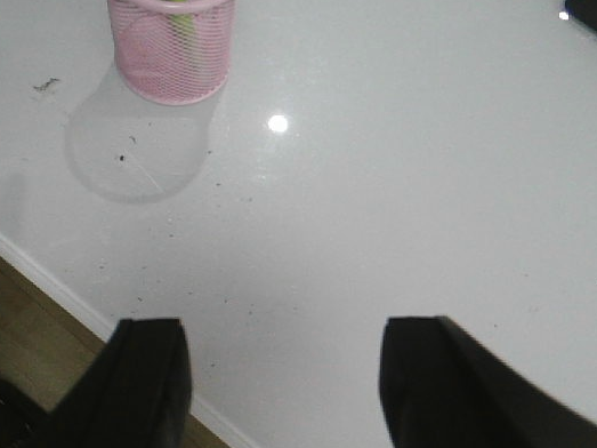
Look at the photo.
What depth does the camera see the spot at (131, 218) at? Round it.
I'd say 35 centimetres.
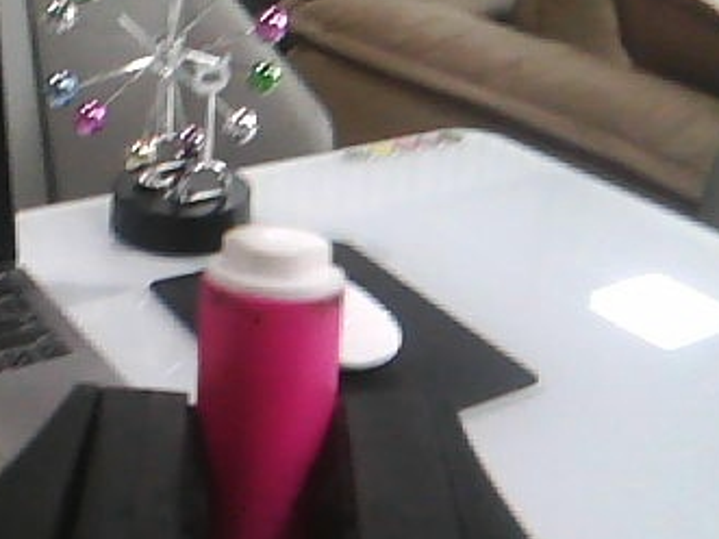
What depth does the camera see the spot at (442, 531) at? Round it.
I'd say 9 centimetres.
